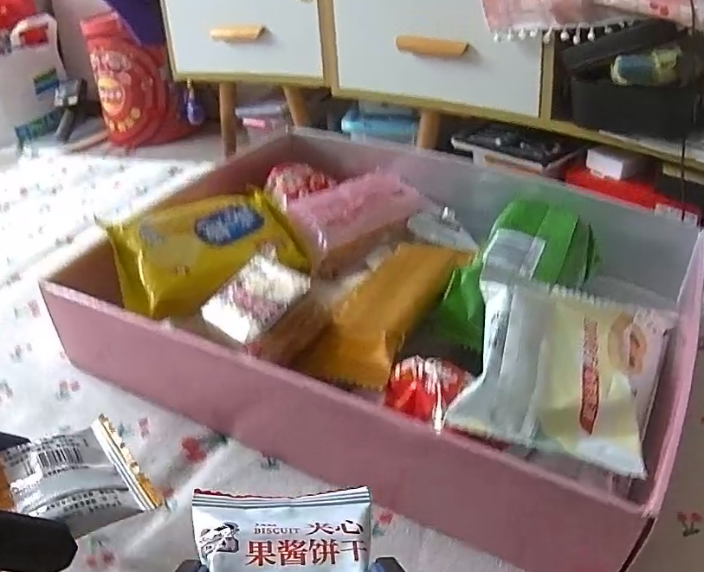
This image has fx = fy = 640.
In this image, the depth of pixel x=688, y=366 is roughly twenty-one centimetres.
The camera sees pixel x=636, y=548 at a depth of sixteen centimetres.
As the crow flies, pixel x=324, y=223 to pixel x=33, y=198 is twenty-eight centimetres.
The distance from the camera to pixel x=351, y=539 is fourteen centimetres.
Of the two, pixel x=345, y=531 and pixel x=415, y=86, the one nearest the camera is pixel x=345, y=531.
Comparing pixel x=33, y=198 and pixel x=324, y=223, the smaller distance from the camera belongs to pixel x=324, y=223.
